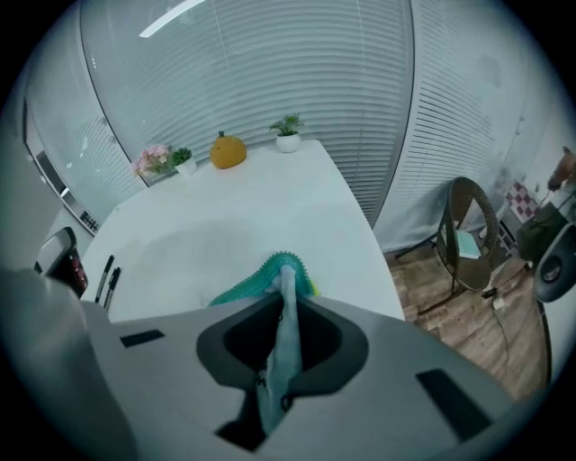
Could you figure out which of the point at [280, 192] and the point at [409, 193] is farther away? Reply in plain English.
The point at [409, 193] is the farther one.

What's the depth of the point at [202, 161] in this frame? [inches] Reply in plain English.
Roughly 16.6 in.

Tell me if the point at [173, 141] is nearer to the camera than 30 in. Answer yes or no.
Yes.

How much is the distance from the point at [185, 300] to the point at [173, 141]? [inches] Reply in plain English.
About 21.3 in apart.

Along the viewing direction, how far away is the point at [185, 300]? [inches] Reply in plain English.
5.0 in or so.

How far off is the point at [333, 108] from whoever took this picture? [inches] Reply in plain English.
Looks like 12.1 in.

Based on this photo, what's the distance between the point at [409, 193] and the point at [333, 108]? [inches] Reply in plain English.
~20.5 in

